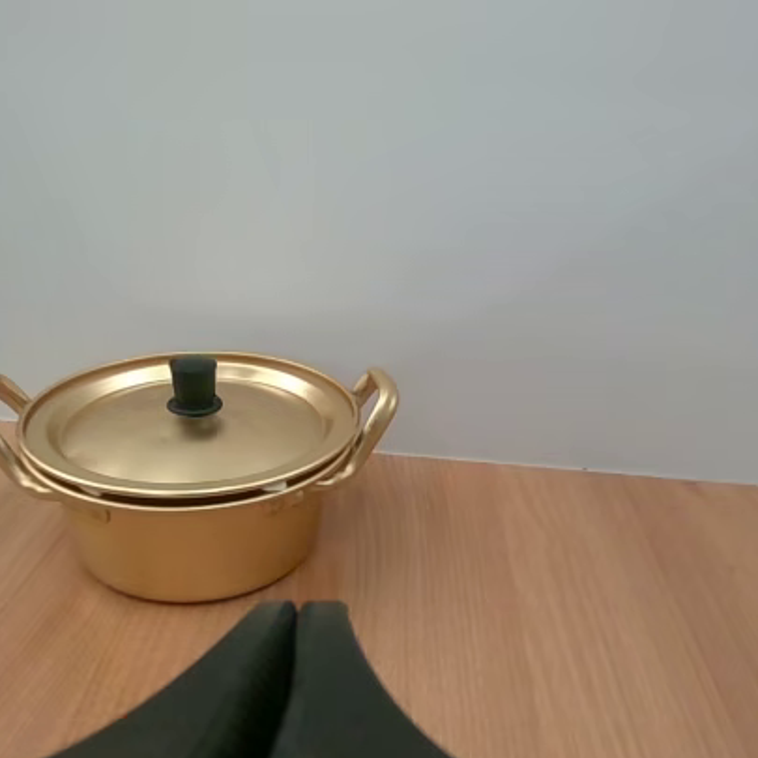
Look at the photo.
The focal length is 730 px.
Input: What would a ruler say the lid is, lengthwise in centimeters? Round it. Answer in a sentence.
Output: I make the lid about 16 cm.
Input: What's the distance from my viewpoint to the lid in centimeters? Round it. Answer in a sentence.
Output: The lid sits about 36 cm away.
